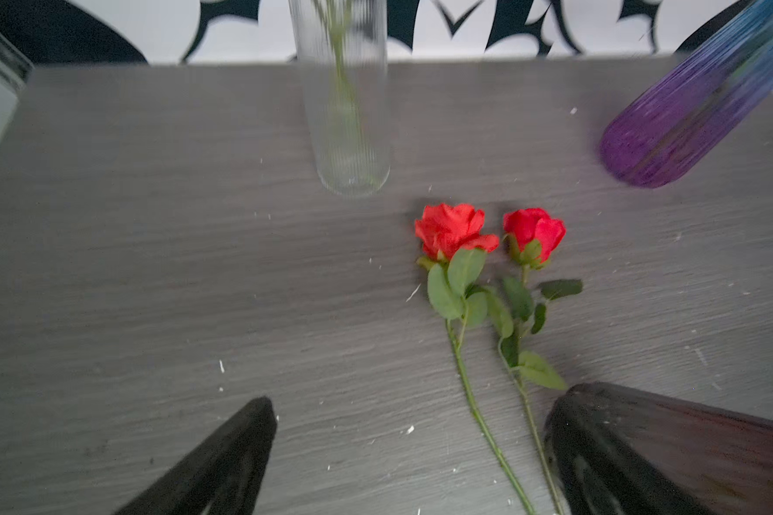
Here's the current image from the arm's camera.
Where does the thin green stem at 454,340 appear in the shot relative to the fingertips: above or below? above
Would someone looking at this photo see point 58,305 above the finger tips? yes
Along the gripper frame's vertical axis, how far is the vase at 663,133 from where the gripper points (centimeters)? up: 4.9
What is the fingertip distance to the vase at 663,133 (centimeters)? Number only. 41.7
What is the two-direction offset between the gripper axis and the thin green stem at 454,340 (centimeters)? right: 4.9, down: 11.9
